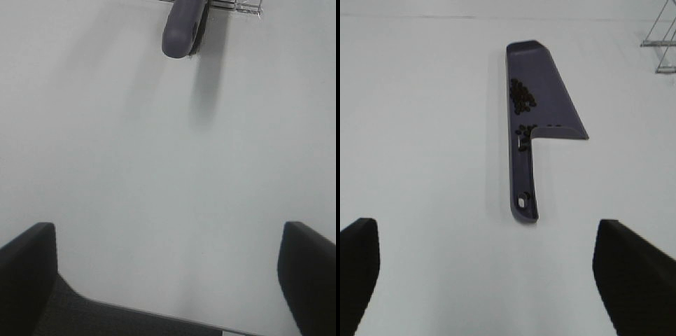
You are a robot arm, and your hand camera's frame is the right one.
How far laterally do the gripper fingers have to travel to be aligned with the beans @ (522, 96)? right: 0.049m
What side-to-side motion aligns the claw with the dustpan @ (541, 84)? right: 0.077m
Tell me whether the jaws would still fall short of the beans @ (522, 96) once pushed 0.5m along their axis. nope
